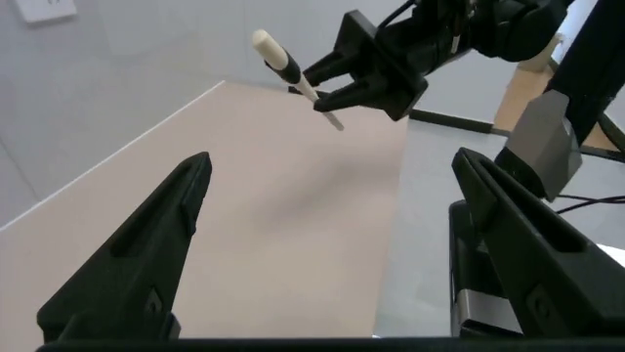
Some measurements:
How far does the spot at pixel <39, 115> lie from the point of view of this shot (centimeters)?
50.9 cm

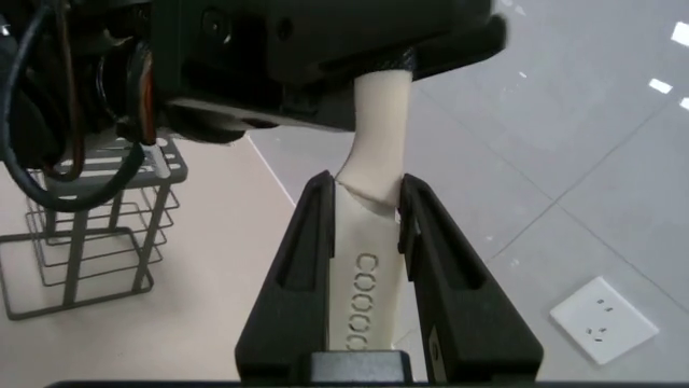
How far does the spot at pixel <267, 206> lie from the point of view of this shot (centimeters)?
70.8 cm

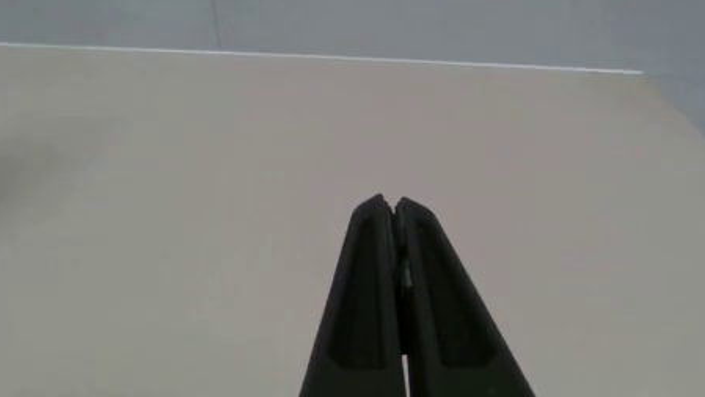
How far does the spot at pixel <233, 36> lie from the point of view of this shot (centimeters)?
75.8 cm

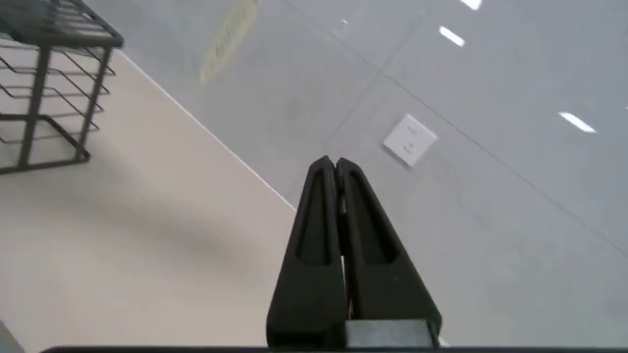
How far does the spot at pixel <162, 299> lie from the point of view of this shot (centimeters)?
39.2 cm

